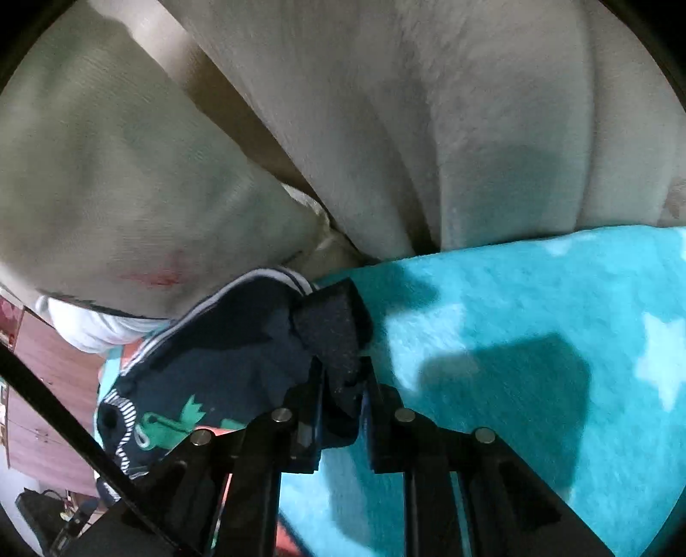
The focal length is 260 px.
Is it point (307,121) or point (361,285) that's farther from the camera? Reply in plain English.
It's point (361,285).
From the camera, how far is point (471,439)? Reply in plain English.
6.6 cm.
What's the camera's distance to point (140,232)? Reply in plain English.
That's 8.8 cm.
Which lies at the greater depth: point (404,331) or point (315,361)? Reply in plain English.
Looks like point (404,331).
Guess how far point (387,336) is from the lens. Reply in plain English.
About 14.9 cm.
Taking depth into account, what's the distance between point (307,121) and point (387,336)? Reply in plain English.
~11.9 cm
